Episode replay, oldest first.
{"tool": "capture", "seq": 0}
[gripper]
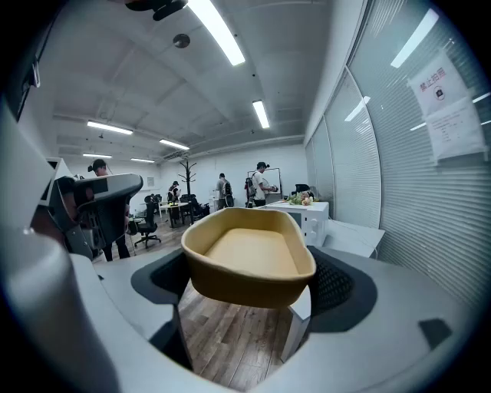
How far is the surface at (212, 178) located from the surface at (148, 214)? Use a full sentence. Going straight from the surface at (212, 178) to the surface at (148, 214) covers 3.37 meters.
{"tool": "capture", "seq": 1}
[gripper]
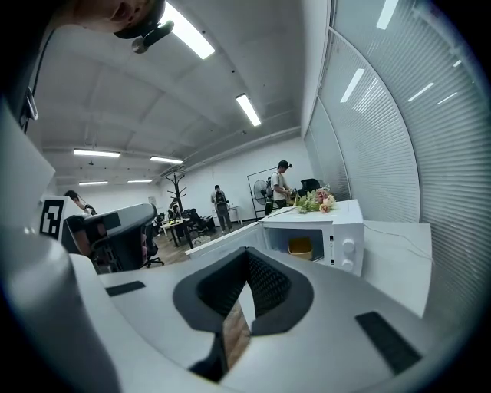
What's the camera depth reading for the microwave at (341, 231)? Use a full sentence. In this image, the depth of the microwave at (341, 231) is roughly 0.31 meters.
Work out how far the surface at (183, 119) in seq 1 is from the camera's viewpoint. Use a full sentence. The z-distance from the camera to the surface at (183, 119) in seq 1 is 3.03 meters.
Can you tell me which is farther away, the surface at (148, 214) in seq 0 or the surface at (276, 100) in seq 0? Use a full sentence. Of the surface at (148, 214) in seq 0 and the surface at (276, 100) in seq 0, the one sitting further away is the surface at (276, 100) in seq 0.
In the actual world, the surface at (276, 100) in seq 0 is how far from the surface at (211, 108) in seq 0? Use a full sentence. Going straight from the surface at (276, 100) in seq 0 to the surface at (211, 108) in seq 0 covers 2.11 meters.
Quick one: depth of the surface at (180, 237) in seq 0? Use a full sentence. The surface at (180, 237) in seq 0 sits 2.86 meters from the camera.
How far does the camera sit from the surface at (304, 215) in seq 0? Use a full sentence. The distance between the lens and the surface at (304, 215) in seq 0 is 0.70 meters.
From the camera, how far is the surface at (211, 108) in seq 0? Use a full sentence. The surface at (211, 108) in seq 0 appears at a camera distance of 3.26 meters.
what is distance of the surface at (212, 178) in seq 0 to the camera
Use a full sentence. The camera depth at the surface at (212, 178) in seq 0 is 5.42 meters.
